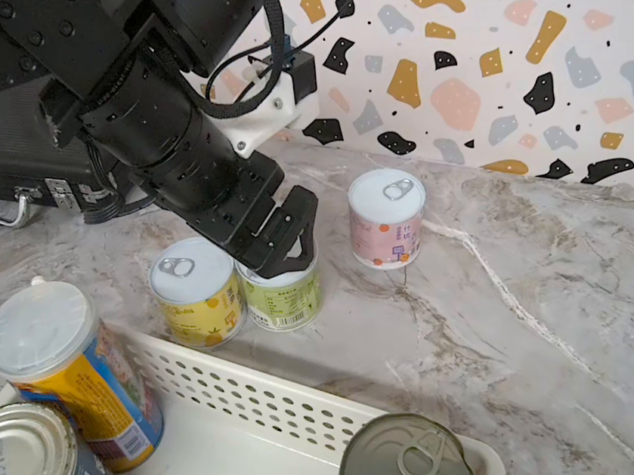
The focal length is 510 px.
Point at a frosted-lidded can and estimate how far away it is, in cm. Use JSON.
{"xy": [52, 348], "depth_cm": 29.9}
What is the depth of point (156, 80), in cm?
27.3
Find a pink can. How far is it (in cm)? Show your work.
Location: (384, 197)
Edges: (351, 218), (421, 218)
Size in the image = 421 - 351 = 70 px
Actual size ≈ 6.7 cm
Distance from the camera = focal length · actual size / size in the image = 510 · 6.7 / 70 = 48.8 cm
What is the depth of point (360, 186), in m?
0.508
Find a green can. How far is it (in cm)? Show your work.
Location: (283, 300)
Edges: (245, 299), (321, 293)
Size in the image = √((321 - 245)² + (299 - 293)²) = 76 px
Actual size ≈ 6.9 cm
Distance from the camera = focal length · actual size / size in the image = 510 · 6.9 / 76 = 46.3 cm
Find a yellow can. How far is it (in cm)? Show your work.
Location: (193, 272)
Edges: (178, 243), (223, 342)
Size in the image = √((223 - 178)² + (342 - 243)²) = 109 px
Actual size ≈ 9.4 cm
Distance from the camera = focal length · actual size / size in the image = 510 · 9.4 / 109 = 44.0 cm
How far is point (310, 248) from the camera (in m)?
0.404
